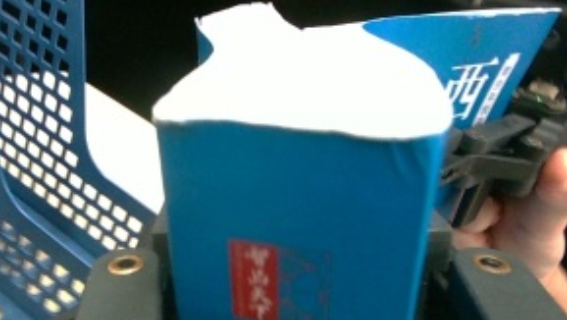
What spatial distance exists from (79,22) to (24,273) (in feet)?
0.633

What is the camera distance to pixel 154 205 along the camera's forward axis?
49.0cm

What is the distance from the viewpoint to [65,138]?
1.155ft

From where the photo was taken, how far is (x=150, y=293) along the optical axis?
0.223 ft

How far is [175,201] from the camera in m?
0.066

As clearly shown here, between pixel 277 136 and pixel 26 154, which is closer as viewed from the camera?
pixel 277 136

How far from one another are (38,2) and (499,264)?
362 mm

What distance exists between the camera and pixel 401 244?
0.203 feet

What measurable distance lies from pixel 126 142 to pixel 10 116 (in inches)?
8.25

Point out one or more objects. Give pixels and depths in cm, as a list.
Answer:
- book [299, 256]: 6.6 cm

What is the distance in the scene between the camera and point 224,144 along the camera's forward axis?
0.201 feet

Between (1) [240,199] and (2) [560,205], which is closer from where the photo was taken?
(1) [240,199]

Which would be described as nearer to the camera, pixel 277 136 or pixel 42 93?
pixel 277 136

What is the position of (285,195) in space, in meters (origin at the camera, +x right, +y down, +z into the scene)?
(0.000, 0.005, 0.063)

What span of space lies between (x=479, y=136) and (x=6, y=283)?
32.9 cm

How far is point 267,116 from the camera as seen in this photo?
0.196 ft

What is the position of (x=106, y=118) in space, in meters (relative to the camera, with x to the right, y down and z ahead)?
(-0.257, -0.060, 0.598)

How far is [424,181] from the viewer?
0.192 ft
